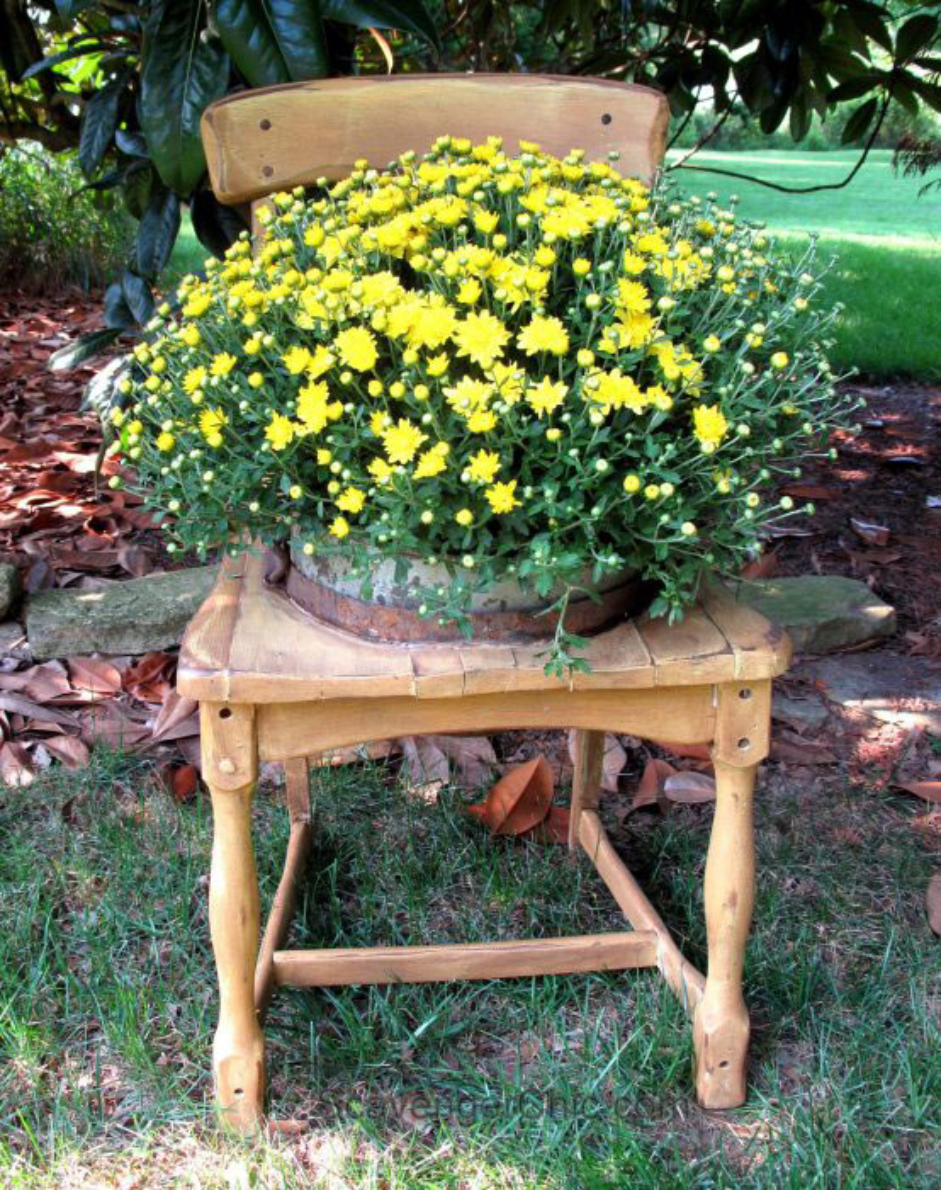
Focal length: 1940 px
### quick check: the yellow mum plant or pixel x=135, y=787 closer to cam?
Pretty sure it's the yellow mum plant.

### Say the depth of the chair seat. In feet, please.
4.4 feet from the camera.

### Estimate the distance between the camera and the wooden chair. In feet, please.
About 4.3 feet from the camera.

### Depth to pixel x=364, y=607, please. In feet, please.
4.5 feet.

### Which one is more distant from the lens: pixel x=588, y=325 or pixel x=347, y=774?
The farther one is pixel x=347, y=774.

### distance from the wooden chair near x=459, y=687 to the yellow mum plant near x=486, y=381? In feet, please.
roughly 0.7 feet

### Estimate the true distance between pixel x=588, y=325 and the chair seat near x=355, y=665. In feet, please.
Estimated: 0.9 feet.

